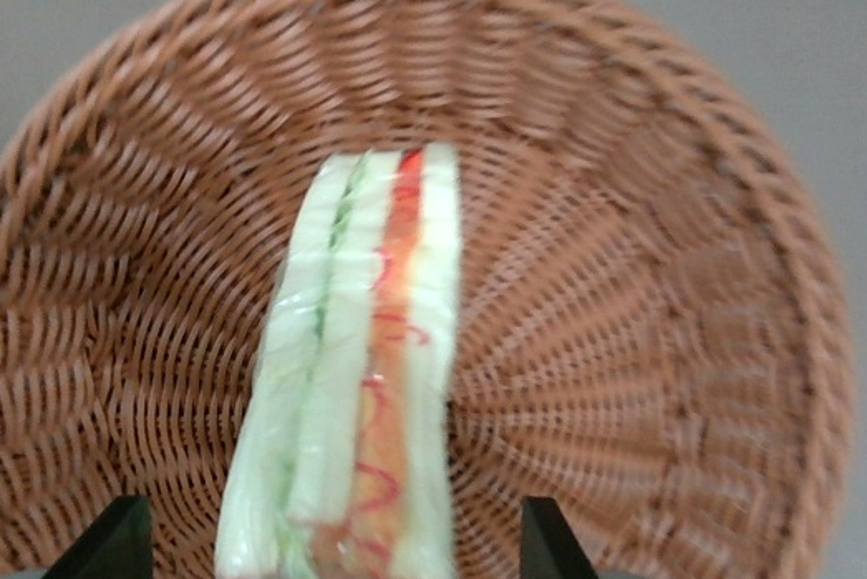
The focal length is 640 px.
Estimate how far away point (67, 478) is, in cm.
23.3
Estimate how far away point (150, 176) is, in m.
0.221
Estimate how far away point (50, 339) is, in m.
0.223
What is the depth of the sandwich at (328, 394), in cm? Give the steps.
Physical size: about 4.8 cm
Opposite edges: (253, 393), (447, 396)
Size in pixels = sqrt((447 - 253)^2 + (396 - 393)^2) = 194 px
Depth = focal length * physical size / size in pixels = 640 * 4.8 / 194 = 15.8 cm
